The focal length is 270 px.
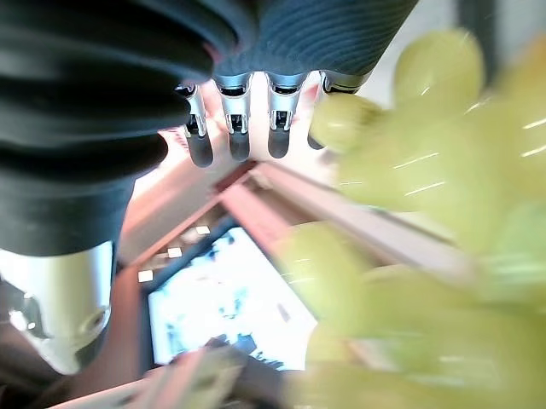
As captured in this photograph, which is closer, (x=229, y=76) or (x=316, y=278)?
(x=316, y=278)

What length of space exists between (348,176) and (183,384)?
15.2cm

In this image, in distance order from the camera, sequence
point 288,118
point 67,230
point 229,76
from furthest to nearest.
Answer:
point 288,118 > point 229,76 > point 67,230

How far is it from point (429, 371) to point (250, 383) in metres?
0.122

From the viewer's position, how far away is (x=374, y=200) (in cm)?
7.3

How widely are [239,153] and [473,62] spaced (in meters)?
0.157

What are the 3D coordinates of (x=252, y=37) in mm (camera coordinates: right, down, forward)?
(-2, -47, 70)

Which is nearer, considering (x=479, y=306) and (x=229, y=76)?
(x=479, y=306)

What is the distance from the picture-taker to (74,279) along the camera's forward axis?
60mm

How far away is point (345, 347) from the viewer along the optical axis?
0.216 ft

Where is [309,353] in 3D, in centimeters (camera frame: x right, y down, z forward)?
(1.2, 3.4, 6.9)

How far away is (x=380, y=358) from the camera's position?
6.2 cm

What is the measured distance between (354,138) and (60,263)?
76 mm

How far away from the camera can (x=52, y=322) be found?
63 millimetres

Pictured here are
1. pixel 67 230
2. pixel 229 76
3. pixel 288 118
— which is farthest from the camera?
pixel 288 118

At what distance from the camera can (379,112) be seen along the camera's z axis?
7.3 cm

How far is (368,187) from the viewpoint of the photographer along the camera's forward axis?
0.072 meters

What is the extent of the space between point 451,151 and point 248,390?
0.498 feet

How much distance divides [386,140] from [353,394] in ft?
0.196

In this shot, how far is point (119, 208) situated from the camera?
0.061m

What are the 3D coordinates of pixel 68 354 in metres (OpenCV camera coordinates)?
(-0.053, 0.037, 0.075)

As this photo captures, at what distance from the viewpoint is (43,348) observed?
7.2cm

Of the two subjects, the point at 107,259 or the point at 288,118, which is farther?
the point at 288,118
